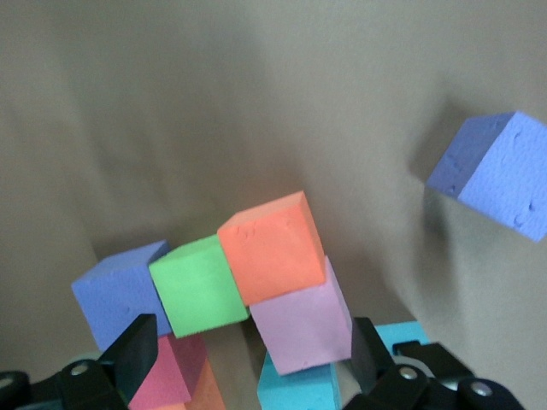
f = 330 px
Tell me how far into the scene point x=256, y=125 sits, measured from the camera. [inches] 10.6 inches
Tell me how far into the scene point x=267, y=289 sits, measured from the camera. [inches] 9.2 inches
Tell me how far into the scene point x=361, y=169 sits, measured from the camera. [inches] 10.5 inches
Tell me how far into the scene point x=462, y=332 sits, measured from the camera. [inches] 11.2 inches
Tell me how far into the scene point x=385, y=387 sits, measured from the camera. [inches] 3.8 inches
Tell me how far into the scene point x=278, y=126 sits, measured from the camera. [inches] 10.5 inches
